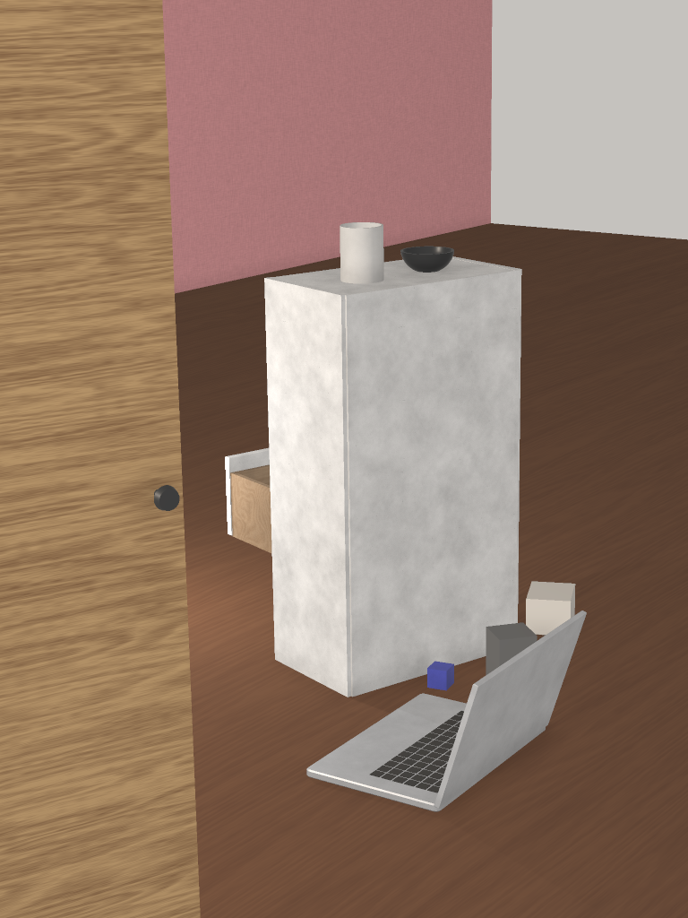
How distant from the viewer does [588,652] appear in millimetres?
3002

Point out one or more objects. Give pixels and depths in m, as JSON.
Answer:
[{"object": "cube", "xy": [440, 675], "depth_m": 2.850}, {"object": "laptop", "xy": [432, 723], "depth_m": 2.702}]

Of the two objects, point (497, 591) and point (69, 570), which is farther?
point (497, 591)

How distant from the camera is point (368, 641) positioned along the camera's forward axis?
283.0 cm

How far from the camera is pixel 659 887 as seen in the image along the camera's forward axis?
223.5 cm

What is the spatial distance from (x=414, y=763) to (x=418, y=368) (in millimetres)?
617

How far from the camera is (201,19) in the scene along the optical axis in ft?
20.665

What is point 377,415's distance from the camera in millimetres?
2746

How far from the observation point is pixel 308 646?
9.516 feet

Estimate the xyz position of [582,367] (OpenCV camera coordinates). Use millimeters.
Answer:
(687, -264, 5127)

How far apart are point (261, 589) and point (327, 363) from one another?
737 millimetres

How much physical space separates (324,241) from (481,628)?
4.257 m

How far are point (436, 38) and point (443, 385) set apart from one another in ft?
16.223

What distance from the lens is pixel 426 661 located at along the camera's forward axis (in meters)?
2.914

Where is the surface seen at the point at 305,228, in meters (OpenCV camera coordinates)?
(-0.152, -0.900, 6.948)

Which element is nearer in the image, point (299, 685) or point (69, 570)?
point (69, 570)

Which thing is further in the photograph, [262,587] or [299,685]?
[262,587]

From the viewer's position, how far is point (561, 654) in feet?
8.532
